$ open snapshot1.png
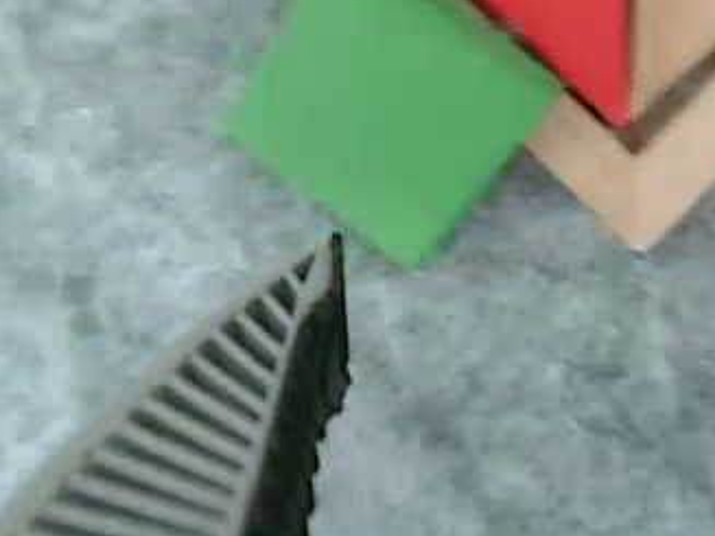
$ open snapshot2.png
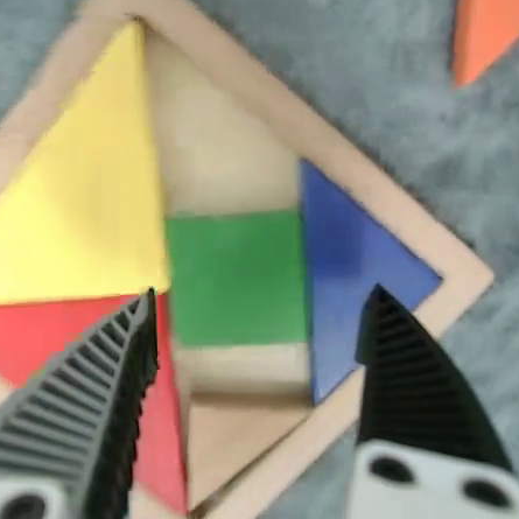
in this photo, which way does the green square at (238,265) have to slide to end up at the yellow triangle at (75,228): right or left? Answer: left
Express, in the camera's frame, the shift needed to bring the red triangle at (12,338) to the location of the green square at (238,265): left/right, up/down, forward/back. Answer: right 60 mm / up 20 mm / back 12 mm
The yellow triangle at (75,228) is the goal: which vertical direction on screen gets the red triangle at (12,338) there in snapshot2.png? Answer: up
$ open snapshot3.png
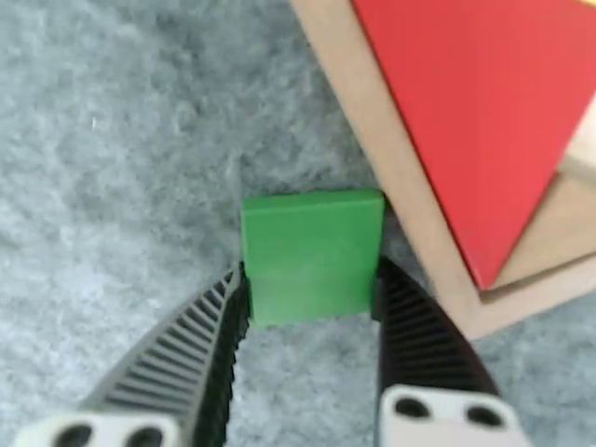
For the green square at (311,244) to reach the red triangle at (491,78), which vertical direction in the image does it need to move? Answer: up
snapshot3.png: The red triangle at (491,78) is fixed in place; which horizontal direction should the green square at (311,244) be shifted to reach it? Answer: right
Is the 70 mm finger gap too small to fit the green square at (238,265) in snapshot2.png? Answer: no
